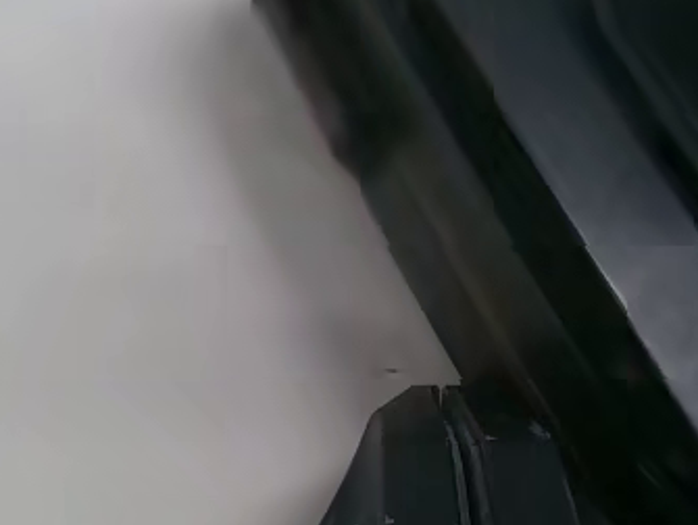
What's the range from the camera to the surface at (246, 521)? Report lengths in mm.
90 millimeters.
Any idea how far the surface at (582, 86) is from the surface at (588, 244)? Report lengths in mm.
19 millimeters.
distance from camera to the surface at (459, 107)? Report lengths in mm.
87 millimeters.
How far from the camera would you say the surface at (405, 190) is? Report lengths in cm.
9.9 centimeters.
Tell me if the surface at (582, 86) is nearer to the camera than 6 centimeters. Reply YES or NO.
NO.
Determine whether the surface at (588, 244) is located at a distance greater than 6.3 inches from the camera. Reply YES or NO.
NO.
